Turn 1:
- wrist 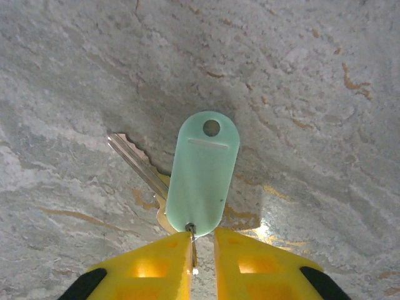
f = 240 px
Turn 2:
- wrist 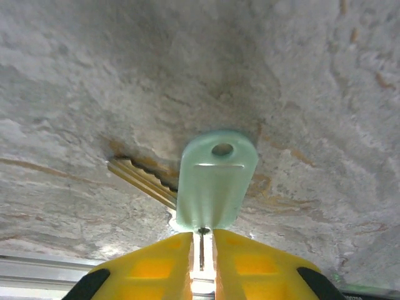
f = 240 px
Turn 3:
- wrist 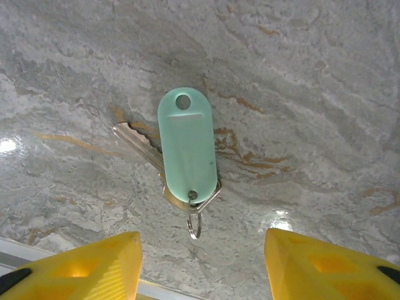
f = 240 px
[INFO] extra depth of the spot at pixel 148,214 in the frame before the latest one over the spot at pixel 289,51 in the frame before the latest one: 42 mm
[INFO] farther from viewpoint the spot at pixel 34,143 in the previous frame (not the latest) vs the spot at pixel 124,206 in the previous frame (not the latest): the spot at pixel 124,206 in the previous frame (not the latest)
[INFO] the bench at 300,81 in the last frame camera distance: 93 mm
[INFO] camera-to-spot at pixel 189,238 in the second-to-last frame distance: 83 mm
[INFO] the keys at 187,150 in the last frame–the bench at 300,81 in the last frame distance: 52 mm
